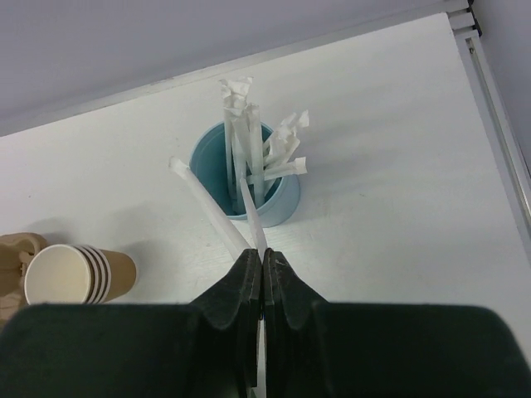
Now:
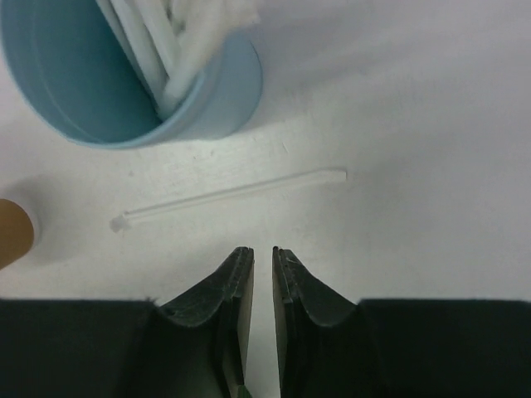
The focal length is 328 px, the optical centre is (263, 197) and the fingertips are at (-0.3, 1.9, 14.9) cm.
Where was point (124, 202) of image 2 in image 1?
[199, 264]
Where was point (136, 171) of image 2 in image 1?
[212, 243]
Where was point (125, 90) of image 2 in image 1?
[222, 193]
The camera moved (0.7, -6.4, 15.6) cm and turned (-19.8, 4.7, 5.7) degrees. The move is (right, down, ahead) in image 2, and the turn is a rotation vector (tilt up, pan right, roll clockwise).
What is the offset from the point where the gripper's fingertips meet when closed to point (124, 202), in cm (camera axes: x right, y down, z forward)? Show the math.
Match in image 1: (199, 264)
Lens distortion: small
Without the rotation = (199, 264) rotated by (19.8, -4.7, -5.7) degrees = (173, 157)
Parallax in x = 173 - 124 = 49 px
Pixels from centre = 173 - 263 = -90 px
Depth = (focal length × move right - pixels from centre × move ahead) / parallax = (328 × 0.7 - (-90) × 15.6) / 49 = (229.6 - (-1404)) / 49 = 1633.6 / 49 = 33.3 cm
Right of the camera = (x - centre x) × depth / focal length = (124 - 263) × 33.3 / 328 = -14.1 cm
Down from the camera = (y - centre y) × depth / focal length = (202 - 197) × 33.3 / 328 = 0.5 cm
Offset = (right, down, depth) - fingertips = (-14.1, 0.5, 33.3) - (-0.3, 1.9, 14.9) = (-13.8, -1.4, 18.4) cm
Between the fingers? no
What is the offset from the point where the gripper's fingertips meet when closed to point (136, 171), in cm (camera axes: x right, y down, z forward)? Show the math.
Match in image 1: (212, 243)
Lens distortion: small
Without the rotation = (212, 243) rotated by (19.8, -4.7, -5.7) degrees = (182, 135)
Parallax in x = 182 - 136 = 46 px
Pixels from centre = 182 - 263 = -81 px
Depth = (focal length × move right - pixels from centre × move ahead) / parallax = (328 × 0.7 - (-81) × 15.6) / 46 = (229.6 - (-1263.6)) / 46 = 1493.2 / 46 = 32.5 cm
Right of the camera ≈ -12.7 cm
Down from the camera ≈ -2.7 cm
Offset = (right, down, depth) - fingertips = (-12.7, -2.7, 32.5) - (-0.3, 1.9, 14.9) = (-12.4, -4.6, 17.6) cm
Between the fingers? no
